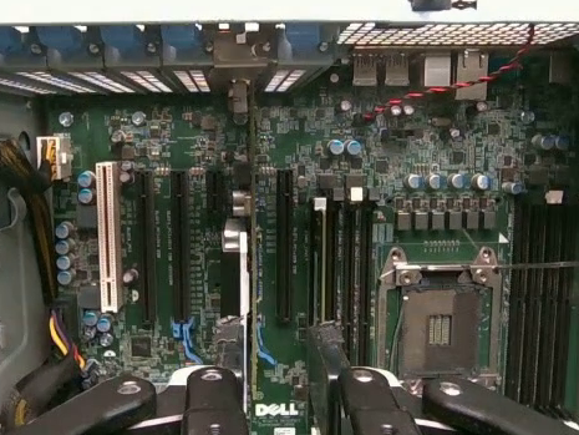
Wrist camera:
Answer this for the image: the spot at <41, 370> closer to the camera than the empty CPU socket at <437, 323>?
Yes
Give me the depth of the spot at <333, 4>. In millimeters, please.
131 mm
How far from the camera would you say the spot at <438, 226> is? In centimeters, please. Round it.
30 cm
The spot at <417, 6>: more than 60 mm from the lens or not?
Yes
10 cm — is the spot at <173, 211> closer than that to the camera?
No
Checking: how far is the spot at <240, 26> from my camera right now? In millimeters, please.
167 mm
